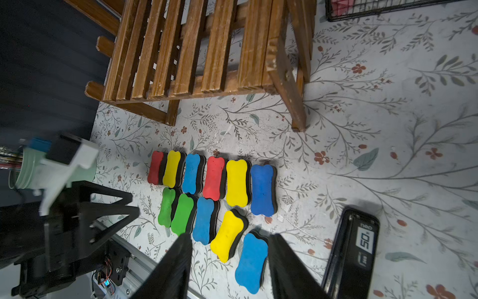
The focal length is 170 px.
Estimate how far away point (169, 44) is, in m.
0.21
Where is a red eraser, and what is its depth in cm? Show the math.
Pixel: (214, 184)
Opposite edges: (205, 177), (225, 180)
Apparent span = √((225 − 205)² + (180 − 177)²) = 20 px
Actual span ≈ 3.8 cm
Distance from the camera = focal length × actual span ÷ apparent span = 170 × 3.8 ÷ 20 = 32.3 cm
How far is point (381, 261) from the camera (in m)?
0.19
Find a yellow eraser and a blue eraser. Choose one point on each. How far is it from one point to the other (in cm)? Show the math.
Yellow eraser: pixel (238, 167), depth ≈ 28.1 cm
Blue eraser: pixel (263, 172), depth ≈ 25.7 cm
Gap across the image ≈ 3.8 cm
Depth gap = 28.1 − 25.7 = 2.4 cm
Straight-line distance = √(gap across the image² + depth gap²) = √(3.8² + 2.4²) = 4.5 cm
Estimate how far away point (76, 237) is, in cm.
21.0
